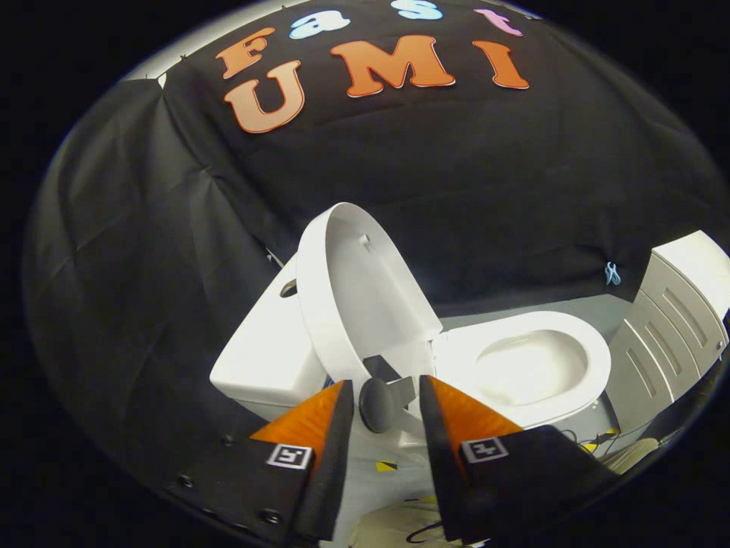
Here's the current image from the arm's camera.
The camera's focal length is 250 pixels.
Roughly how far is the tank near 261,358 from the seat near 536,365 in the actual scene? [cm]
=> About 67.9 cm.
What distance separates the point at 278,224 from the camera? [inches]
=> About 42.2 in.
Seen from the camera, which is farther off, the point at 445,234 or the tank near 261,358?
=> The point at 445,234.
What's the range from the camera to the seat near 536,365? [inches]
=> About 20.8 in.
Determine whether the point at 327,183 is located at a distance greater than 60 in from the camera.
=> No.
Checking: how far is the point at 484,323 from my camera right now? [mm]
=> About 558 mm.
